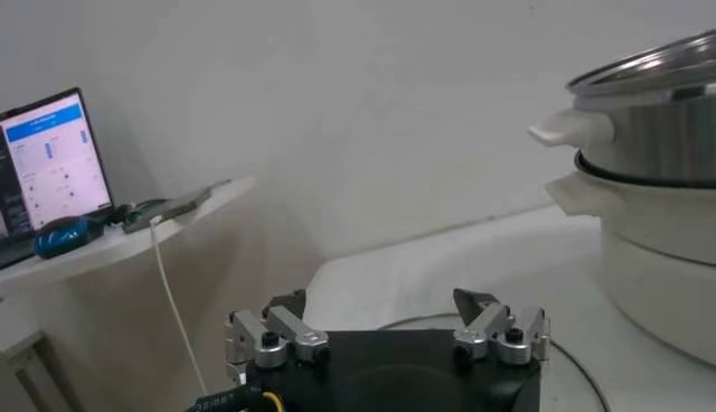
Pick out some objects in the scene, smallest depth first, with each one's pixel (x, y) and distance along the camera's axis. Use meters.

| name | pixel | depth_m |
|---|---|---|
| white electric steamer pot | [642, 127] | 0.245 |
| blue computer mouse | [59, 236] | 0.420 |
| laptop | [50, 165] | 0.684 |

